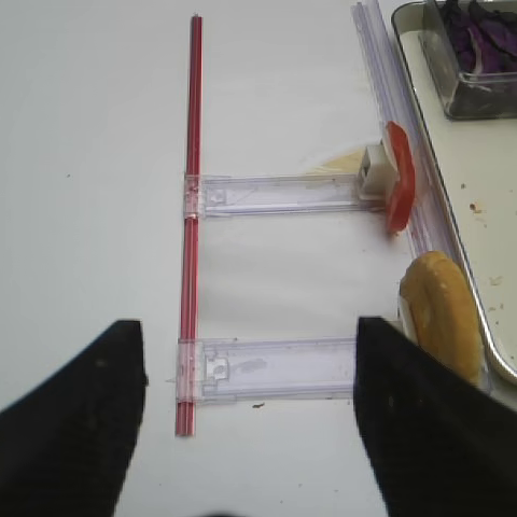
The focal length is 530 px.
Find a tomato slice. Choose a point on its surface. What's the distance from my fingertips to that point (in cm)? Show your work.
Where the fingertips would meet: pixel (251, 355), depth ~ 12.1 cm
Tomato slice: pixel (399, 193), depth ~ 34.9 cm
Ahead = object depth - fingertip depth = 34.9 - 12.1 = 22.8 cm
Right of the fingertips ~ 9.9 cm
Down from the fingertips ~ -5.5 cm
Distance = sqrt(ahead**2 + right**2 + down**2) = sqrt(22.8**2 + 9.9**2 + (-5.5)**2) = 25.5 cm
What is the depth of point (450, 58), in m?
0.435
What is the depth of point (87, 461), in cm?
8.2
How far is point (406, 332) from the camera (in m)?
0.282
